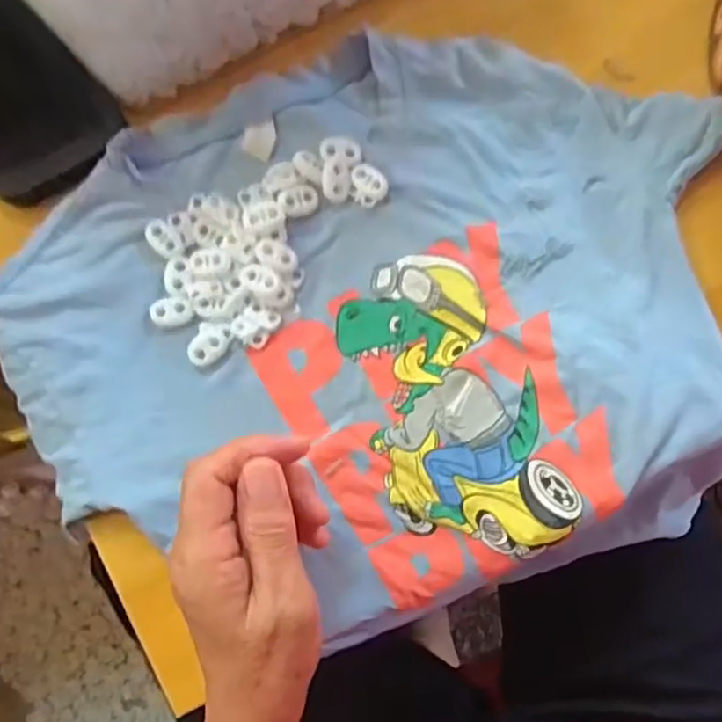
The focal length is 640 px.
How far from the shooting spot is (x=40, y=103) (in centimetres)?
64.8

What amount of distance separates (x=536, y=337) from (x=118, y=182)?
0.238 metres

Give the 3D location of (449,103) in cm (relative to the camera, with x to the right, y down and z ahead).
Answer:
(5.4, -14.1, 38.7)

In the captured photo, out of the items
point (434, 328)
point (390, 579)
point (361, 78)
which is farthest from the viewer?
point (361, 78)

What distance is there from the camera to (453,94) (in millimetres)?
388

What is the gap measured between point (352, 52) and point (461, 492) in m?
0.257

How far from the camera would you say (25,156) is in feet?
2.130

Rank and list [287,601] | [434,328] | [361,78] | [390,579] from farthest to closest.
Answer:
[361,78]
[434,328]
[390,579]
[287,601]

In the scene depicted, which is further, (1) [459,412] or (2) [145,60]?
(2) [145,60]

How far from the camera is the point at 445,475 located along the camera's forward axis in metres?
0.336

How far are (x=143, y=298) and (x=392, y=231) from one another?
139mm

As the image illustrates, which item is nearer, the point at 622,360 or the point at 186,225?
the point at 622,360

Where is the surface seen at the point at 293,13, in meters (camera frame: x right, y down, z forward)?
(-0.032, -0.184, 0.399)

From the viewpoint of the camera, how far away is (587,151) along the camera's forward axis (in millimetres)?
376

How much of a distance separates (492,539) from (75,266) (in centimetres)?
26.6

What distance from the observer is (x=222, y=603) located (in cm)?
25.8

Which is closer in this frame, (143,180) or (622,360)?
(622,360)

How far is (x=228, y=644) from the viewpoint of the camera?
0.257 metres

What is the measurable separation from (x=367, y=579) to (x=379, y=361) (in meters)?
0.119

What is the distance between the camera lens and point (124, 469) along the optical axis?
345mm

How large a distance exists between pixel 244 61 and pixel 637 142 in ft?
0.742

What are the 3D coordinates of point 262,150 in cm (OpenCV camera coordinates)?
(-5.0, -11.2, 39.4)

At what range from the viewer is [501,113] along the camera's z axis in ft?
1.255
